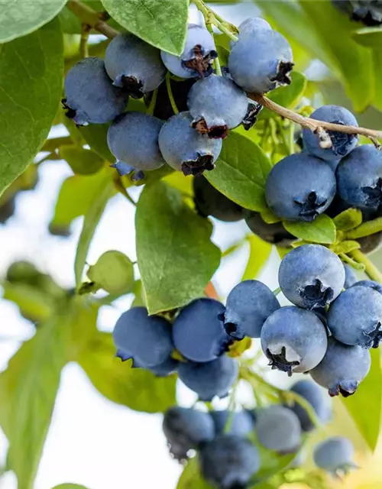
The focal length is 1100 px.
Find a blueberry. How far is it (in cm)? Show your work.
Pixel: (299, 187)
Edges: (268, 205), (331, 170)
Size in the image = √((331 − 268)² + (205 − 170)²) = 72 px
Physical size ≈ 1.7 cm
Distance from the camera = focal length × physical size ÷ size in the image = 1100 × 1.7 ÷ 72 = 26.0 cm
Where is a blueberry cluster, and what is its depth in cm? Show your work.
Pixel: (173, 96)
Edges: (76, 121), (292, 66)
Size in the image = √((292 − 76)² + (121 − 66)²) = 223 px
Physical size ≈ 4.7 cm
Distance from the camera = focal length × physical size ÷ size in the image = 1100 × 4.7 ÷ 223 = 23.2 cm
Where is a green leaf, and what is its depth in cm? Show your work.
Pixel: (172, 249)
Edges: (161, 182), (181, 306)
Size in the image = √((181 − 161)² + (306 − 182)²) = 126 px
Physical size ≈ 3.2 cm
Distance from the camera = focal length × physical size ÷ size in the image = 1100 × 3.2 ÷ 126 = 27.9 cm
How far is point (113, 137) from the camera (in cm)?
24.4
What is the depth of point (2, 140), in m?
0.253
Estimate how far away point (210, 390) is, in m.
0.296
